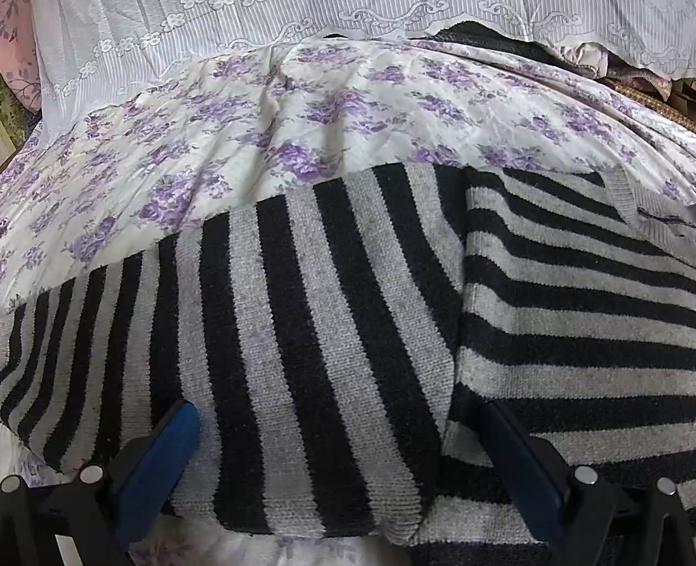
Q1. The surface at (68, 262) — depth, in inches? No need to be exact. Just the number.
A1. 7

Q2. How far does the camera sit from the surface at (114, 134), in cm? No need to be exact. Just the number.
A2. 36

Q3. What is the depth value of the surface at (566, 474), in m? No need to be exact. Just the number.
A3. 0.06

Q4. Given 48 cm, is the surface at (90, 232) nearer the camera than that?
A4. yes

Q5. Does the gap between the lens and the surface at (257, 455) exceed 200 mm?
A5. no

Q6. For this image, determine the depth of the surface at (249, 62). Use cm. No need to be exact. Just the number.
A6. 39

